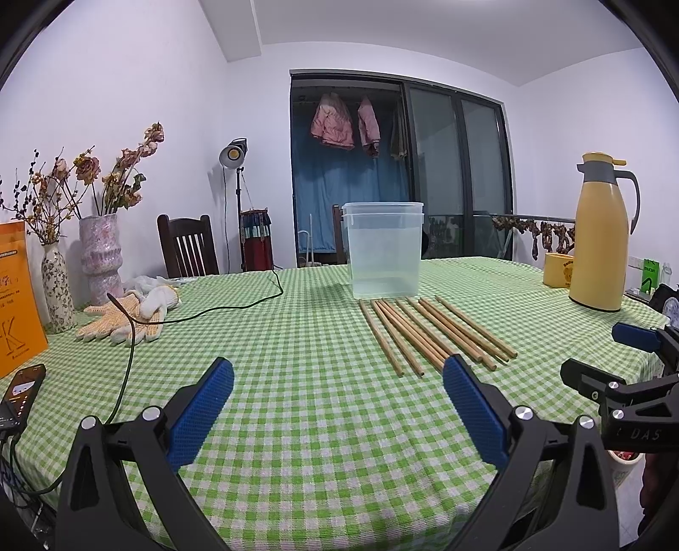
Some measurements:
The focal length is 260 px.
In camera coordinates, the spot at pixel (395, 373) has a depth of 24.2 cm.
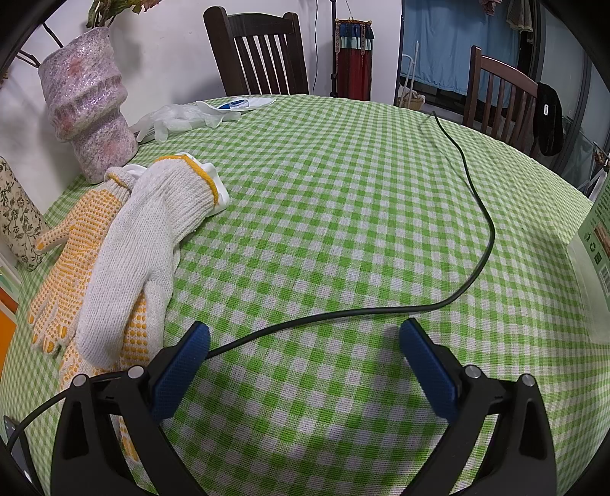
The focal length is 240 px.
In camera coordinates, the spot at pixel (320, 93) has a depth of 125.0 cm.
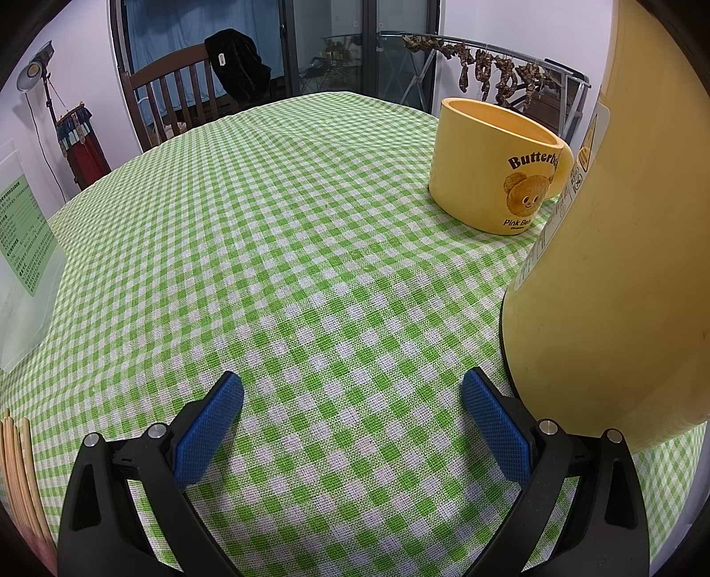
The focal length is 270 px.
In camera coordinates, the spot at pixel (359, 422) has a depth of 10.4 cm.
